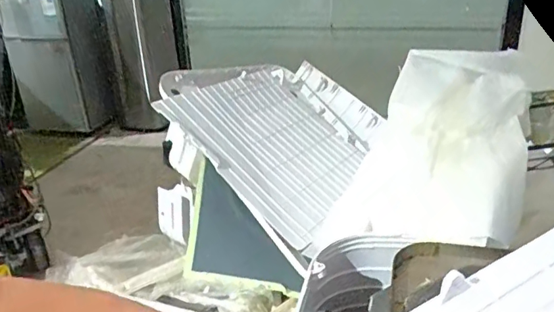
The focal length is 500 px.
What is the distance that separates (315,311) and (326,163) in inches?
22.73

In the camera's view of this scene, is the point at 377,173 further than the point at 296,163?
No

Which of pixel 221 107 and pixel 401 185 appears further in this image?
pixel 221 107

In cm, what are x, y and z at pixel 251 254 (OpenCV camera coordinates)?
(-4.4, 17.2, 86.4)

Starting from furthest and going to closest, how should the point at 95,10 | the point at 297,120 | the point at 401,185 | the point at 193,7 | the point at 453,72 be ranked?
the point at 193,7
the point at 95,10
the point at 297,120
the point at 453,72
the point at 401,185

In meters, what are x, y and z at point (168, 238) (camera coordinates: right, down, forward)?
(-0.316, 0.239, 1.436)

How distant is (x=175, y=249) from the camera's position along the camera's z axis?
142.9cm

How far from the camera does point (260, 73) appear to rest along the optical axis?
118.1 cm

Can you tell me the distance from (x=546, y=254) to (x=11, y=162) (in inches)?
49.73

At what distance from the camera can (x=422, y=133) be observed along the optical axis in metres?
0.858

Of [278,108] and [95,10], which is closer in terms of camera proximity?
[278,108]

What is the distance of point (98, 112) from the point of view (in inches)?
105.63

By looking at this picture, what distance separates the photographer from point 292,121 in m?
1.118

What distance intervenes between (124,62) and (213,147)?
1669 mm

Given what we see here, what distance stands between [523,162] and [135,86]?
2.027 metres

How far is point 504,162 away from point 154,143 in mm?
1719

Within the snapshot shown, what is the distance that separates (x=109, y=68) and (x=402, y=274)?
2139 mm

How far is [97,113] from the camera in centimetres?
269.7

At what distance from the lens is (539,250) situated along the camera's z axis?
442 mm

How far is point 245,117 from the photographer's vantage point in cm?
105.8

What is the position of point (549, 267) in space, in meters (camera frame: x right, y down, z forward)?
(0.232, 0.095, 0.423)

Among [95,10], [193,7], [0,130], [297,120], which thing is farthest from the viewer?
[193,7]

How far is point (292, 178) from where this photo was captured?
1.012 metres
